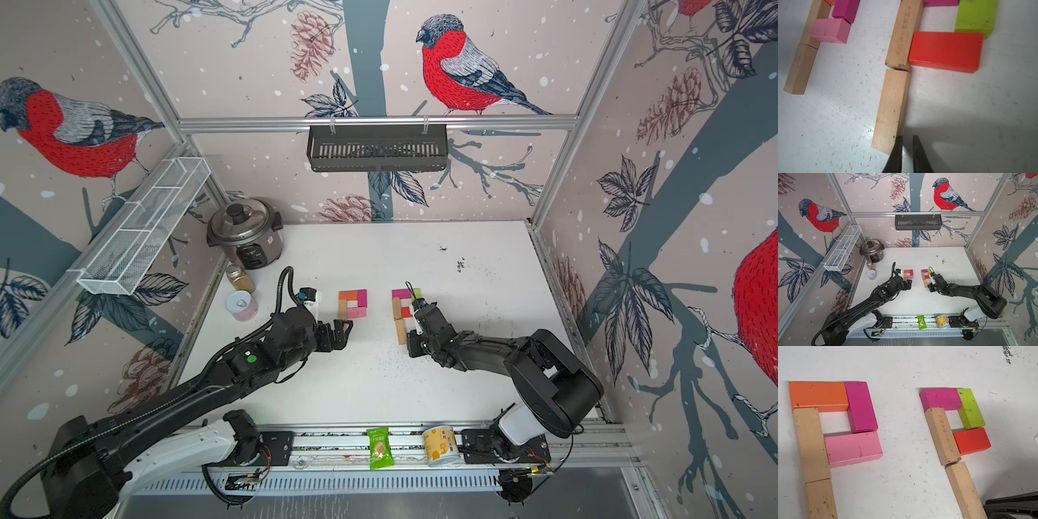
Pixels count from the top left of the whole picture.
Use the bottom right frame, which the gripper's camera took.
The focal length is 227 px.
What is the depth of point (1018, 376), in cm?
45.1
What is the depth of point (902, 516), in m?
0.26
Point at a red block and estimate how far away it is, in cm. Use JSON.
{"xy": [972, 439], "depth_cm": 32.1}
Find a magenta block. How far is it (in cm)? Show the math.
Position in the image: (860, 405)
Edge pixels: (854, 381), (865, 432)
Apparent span = sqrt((865 - 854)**2 + (432 - 381)**2) = 52 px
Actual span ~ 6.2 cm
Distance = focal length * actual span / apparent span = 227 * 6.2 / 52 = 27.1 cm
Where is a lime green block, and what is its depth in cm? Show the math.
Position in the image: (970, 409)
Edge pixels: (961, 388), (975, 428)
Apparent span = sqrt((975 - 961)**2 + (428 - 388)**2) = 42 px
Actual span ~ 6.3 cm
Distance = focal length * actual span / apparent span = 227 * 6.3 / 42 = 34.0 cm
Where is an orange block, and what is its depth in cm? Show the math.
Position in the image: (818, 394)
Edge pixels: (790, 397), (847, 397)
Apparent span = 847 - 790 = 57 px
Actual span ~ 6.0 cm
Distance = focal length * actual span / apparent span = 227 * 6.0 / 57 = 23.9 cm
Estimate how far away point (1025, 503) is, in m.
0.26
